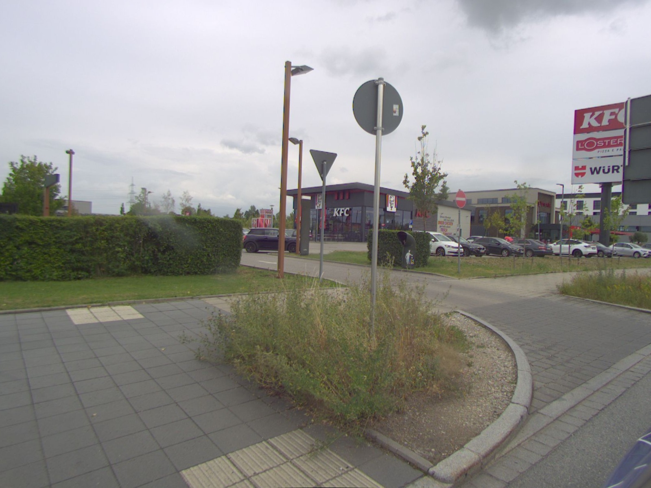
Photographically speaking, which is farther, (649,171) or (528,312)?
(649,171)

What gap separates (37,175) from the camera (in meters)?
23.9

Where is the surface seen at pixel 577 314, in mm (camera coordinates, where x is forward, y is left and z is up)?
(7755, -4842, -1308)

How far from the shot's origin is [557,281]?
42.6 feet

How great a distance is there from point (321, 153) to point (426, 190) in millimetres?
8720

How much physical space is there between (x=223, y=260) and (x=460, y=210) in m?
52.7

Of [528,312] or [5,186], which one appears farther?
[5,186]

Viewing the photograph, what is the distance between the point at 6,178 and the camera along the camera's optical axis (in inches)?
906

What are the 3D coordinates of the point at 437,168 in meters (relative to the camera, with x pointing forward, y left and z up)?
(17.65, -4.92, 3.17)

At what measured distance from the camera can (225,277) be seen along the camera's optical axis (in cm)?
1038

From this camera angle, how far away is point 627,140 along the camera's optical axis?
13893 mm

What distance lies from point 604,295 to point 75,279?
40.6ft

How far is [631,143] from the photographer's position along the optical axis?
13756mm

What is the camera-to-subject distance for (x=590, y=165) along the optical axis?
187 feet

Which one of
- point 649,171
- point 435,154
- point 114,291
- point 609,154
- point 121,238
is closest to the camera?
point 114,291

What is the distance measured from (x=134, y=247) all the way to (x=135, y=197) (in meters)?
50.5

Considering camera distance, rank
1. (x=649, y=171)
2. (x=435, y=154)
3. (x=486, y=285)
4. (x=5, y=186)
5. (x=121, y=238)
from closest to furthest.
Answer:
(x=121, y=238)
(x=486, y=285)
(x=649, y=171)
(x=435, y=154)
(x=5, y=186)

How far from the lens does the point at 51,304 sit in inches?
240

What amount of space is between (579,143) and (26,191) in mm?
64763

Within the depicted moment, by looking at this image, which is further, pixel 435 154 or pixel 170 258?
pixel 435 154

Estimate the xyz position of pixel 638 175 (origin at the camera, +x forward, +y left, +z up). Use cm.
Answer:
(1363, -1062, 225)

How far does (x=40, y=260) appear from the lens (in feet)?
28.6

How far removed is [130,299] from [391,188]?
144 feet
